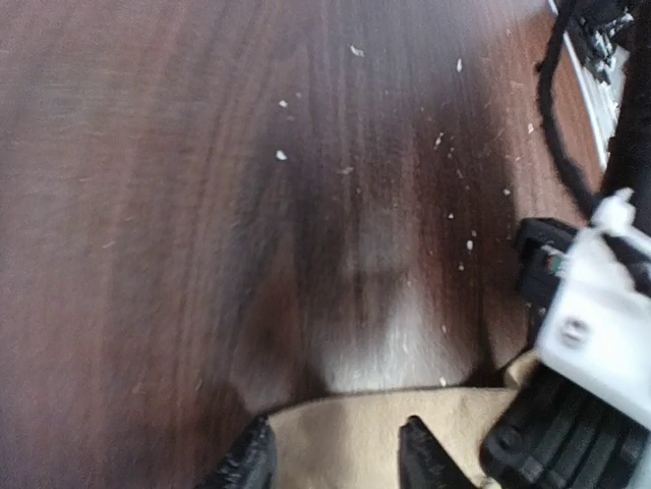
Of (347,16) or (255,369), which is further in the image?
(347,16)

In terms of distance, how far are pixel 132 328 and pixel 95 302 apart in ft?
0.05

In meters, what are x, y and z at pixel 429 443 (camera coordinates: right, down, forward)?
(0.023, 0.046, 0.074)

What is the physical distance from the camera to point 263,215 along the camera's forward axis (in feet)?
0.36

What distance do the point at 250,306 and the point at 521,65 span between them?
24.2cm

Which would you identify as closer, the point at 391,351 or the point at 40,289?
the point at 40,289

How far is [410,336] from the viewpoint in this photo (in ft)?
0.42

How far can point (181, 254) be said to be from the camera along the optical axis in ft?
0.32

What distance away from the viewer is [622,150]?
0.10 m

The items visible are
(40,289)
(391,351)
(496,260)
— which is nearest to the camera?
(40,289)

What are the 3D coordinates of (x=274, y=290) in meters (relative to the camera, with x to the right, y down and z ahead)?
(-0.020, 0.012, 0.109)

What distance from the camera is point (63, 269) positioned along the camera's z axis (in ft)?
0.27

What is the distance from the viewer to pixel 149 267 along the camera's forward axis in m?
0.09

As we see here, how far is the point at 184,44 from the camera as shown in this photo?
10.6 centimetres

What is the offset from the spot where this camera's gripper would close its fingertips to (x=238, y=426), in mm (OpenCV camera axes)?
(-32, 2, 5)

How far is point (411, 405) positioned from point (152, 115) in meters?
0.14

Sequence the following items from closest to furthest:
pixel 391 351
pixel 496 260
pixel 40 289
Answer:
pixel 40 289 < pixel 391 351 < pixel 496 260

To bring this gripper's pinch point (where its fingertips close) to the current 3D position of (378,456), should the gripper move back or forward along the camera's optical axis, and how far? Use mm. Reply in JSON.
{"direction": "forward", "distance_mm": 23}

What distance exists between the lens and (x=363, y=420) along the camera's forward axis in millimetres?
115

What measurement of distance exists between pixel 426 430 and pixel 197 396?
68 mm

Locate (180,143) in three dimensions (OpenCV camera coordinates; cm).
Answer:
(-5.1, -3.7, 10.2)

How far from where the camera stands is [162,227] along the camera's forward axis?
3.83 inches

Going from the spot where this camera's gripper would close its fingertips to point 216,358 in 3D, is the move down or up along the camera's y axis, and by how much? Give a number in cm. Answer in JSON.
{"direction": "up", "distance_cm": 2.1}

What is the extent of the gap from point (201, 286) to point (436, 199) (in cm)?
10.1

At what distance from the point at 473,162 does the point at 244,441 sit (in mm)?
152

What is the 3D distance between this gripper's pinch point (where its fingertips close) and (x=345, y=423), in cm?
2.1
